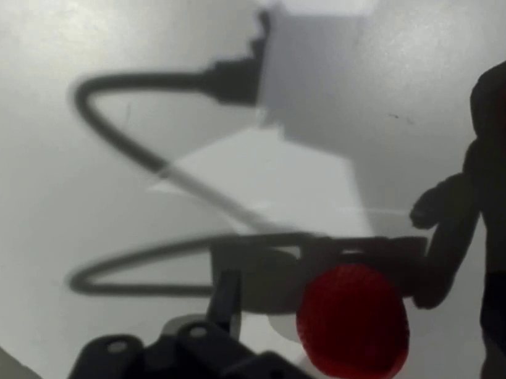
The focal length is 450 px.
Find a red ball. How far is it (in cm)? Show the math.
Location: (351, 320)
Edge pixels: (296, 323), (407, 323)
Apparent size = 407 − 296 = 111 px
Real size ≈ 4.2 cm
Depth = focal length × real size ÷ apparent size = 450 × 4.2 ÷ 111 = 17.0 cm
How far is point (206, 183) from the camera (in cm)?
17.6
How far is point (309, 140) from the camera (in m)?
0.173
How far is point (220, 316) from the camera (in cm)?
12.6
